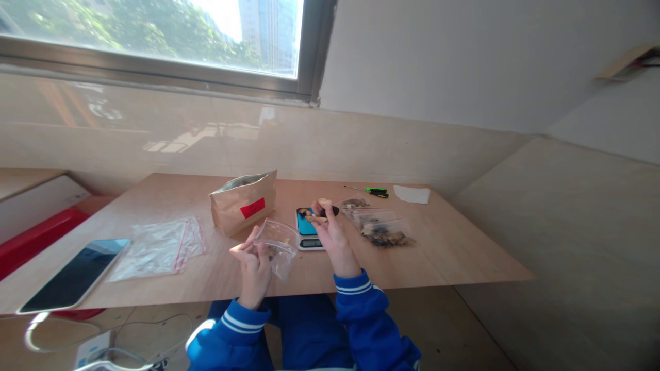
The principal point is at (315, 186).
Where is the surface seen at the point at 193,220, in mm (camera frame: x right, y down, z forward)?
(-351, 130, 474)

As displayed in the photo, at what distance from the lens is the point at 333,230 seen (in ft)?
1.11

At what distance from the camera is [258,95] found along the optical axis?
47.3cm

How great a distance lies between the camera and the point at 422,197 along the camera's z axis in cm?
71.6

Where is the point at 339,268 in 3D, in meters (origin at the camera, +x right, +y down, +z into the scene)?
(0.045, 0.204, 0.307)

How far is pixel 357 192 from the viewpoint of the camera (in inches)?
27.56

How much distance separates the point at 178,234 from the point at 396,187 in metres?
0.84

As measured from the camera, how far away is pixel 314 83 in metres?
0.46

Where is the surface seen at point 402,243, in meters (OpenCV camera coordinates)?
(0.259, 0.227, 0.490)

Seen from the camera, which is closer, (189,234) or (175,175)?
(189,234)

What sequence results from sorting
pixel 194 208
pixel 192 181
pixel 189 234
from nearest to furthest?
pixel 189 234 → pixel 194 208 → pixel 192 181

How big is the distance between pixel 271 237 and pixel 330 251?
15.2cm

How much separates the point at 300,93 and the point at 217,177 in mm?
506

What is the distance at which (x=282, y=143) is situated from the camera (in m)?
0.62

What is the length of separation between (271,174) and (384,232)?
0.40m

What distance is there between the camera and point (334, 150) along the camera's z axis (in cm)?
61.0

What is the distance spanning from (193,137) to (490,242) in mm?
2723

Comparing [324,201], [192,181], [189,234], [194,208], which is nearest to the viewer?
[324,201]

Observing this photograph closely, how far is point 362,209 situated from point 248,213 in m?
0.38

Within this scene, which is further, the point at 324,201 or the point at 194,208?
the point at 194,208

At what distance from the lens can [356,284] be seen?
0.935ft

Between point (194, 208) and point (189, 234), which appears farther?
point (194, 208)

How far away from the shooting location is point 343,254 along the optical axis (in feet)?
1.02
